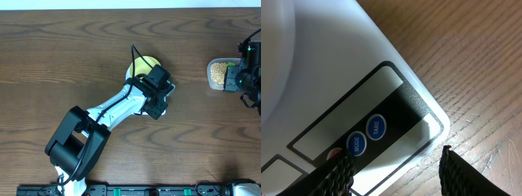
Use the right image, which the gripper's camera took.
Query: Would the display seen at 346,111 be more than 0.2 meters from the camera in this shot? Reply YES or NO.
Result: NO
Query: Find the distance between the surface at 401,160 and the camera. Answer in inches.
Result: 4.2 inches
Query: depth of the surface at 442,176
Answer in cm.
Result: 9.6 centimeters
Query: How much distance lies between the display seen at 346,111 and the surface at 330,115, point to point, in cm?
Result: 0.8 centimeters
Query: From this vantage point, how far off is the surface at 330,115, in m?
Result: 0.090 meters
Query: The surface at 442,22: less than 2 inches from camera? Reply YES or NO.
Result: NO
